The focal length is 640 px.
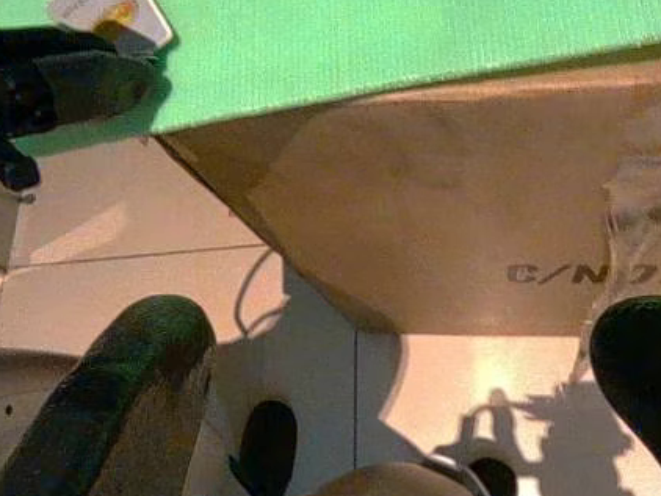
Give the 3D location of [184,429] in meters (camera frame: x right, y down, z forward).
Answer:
(-0.021, 0.026, 0.091)

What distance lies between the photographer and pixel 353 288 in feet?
1.786

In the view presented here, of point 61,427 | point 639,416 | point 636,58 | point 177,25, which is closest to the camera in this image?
point 61,427

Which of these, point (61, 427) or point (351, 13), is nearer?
point (61, 427)

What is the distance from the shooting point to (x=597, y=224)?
36.8 cm

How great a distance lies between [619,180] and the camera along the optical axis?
0.316 metres

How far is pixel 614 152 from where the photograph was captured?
0.290 metres

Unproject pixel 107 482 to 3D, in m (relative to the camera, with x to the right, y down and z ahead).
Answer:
(-0.022, 0.024, 0.064)

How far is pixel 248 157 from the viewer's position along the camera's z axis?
0.318 meters

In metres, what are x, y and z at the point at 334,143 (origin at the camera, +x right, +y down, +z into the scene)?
(0.002, -0.049, 0.302)

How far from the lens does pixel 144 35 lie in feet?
0.994

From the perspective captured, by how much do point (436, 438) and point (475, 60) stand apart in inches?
18.75

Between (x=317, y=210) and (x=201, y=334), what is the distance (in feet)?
0.937

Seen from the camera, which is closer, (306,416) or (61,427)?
(61,427)

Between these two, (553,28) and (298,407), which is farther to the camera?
(298,407)

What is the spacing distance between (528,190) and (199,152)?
16.9 cm

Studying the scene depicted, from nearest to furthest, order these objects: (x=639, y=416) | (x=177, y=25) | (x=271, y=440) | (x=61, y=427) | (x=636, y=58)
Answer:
(x=61, y=427) < (x=639, y=416) < (x=636, y=58) < (x=177, y=25) < (x=271, y=440)

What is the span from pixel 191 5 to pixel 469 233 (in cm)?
20.7

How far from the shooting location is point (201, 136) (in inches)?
11.69

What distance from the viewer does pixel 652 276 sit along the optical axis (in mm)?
444

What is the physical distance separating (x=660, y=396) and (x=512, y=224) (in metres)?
0.305

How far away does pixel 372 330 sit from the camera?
68.5 centimetres

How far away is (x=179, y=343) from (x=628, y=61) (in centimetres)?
22.1
